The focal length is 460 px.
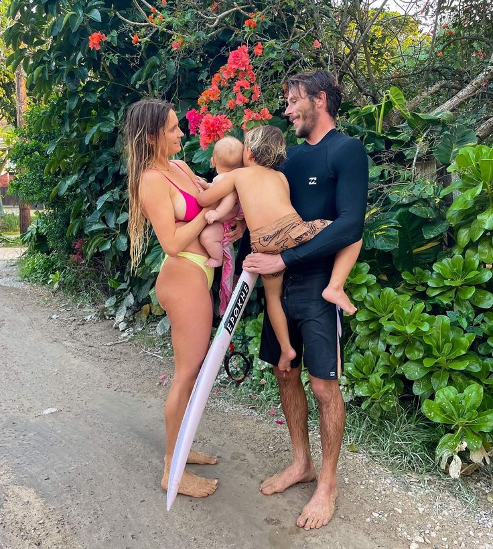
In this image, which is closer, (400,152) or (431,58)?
(400,152)

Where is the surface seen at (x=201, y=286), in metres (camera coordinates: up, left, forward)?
(-0.06, 0.22, 2.26)

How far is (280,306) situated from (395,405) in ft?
4.03

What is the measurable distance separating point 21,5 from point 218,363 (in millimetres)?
4583

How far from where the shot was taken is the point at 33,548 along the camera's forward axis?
2070mm

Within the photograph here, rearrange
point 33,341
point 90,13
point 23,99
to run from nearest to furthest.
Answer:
point 90,13 → point 33,341 → point 23,99

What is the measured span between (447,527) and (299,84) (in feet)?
7.18

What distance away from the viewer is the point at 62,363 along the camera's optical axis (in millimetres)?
4453

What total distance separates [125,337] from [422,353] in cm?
335

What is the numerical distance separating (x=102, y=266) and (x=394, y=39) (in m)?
4.47

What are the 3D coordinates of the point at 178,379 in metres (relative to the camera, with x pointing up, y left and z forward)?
(-0.52, 0.34, 2.29)

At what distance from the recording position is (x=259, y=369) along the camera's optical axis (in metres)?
3.65

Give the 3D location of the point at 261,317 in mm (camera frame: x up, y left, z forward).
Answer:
(-346, -123, 3742)

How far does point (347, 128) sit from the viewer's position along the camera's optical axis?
3.68 m

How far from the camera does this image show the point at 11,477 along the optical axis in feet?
8.48

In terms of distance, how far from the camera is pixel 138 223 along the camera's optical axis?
2.33 meters

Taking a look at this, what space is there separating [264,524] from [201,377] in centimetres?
78

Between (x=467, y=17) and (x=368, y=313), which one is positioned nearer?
(x=368, y=313)

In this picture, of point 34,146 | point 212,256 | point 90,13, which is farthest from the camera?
point 34,146

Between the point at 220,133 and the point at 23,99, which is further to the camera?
the point at 23,99

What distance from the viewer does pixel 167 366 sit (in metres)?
4.29

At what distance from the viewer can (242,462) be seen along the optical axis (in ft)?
8.97

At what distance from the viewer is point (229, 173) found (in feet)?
6.92
